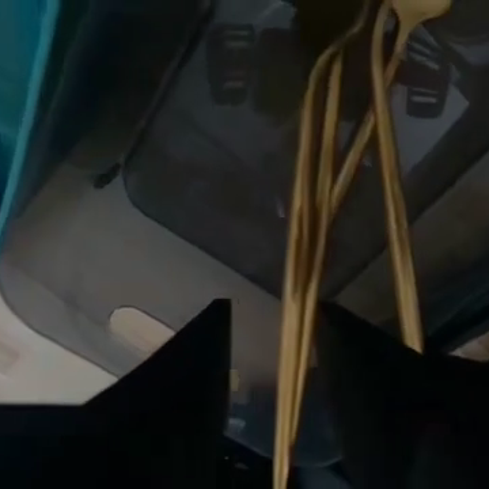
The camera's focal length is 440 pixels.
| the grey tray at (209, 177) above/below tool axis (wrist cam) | 0.017 meters up |
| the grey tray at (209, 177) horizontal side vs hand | left |
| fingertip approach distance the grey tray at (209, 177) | 0.106 meters |
